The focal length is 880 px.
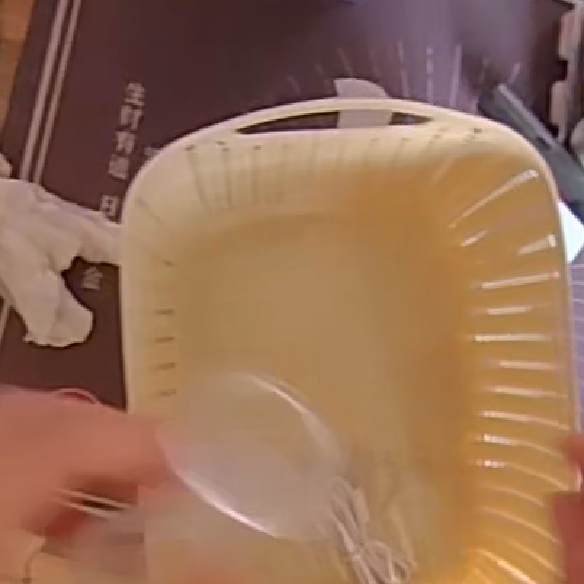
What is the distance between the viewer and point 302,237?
1.243 ft

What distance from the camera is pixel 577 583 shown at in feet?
0.77

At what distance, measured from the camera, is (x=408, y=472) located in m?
0.38

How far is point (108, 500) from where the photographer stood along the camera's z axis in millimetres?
187

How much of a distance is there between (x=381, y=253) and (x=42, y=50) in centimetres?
16.1

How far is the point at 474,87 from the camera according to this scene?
0.40 m

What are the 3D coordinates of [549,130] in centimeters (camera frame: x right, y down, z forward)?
(11.0, -6.8, 38.5)

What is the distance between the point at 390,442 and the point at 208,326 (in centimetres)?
9.4

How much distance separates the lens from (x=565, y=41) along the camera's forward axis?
393mm

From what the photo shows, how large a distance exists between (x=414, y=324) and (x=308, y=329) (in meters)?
0.05

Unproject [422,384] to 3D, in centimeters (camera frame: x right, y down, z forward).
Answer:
(5.7, 4.1, 38.4)

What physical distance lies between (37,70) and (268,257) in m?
0.12

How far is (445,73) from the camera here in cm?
39.6

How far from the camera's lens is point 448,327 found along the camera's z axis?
383 mm

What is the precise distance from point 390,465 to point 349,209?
0.367 ft

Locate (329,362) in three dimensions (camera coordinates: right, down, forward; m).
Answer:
(0.016, 0.031, 0.383)

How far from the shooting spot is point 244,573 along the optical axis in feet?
1.22

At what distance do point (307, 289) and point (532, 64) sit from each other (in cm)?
14.1
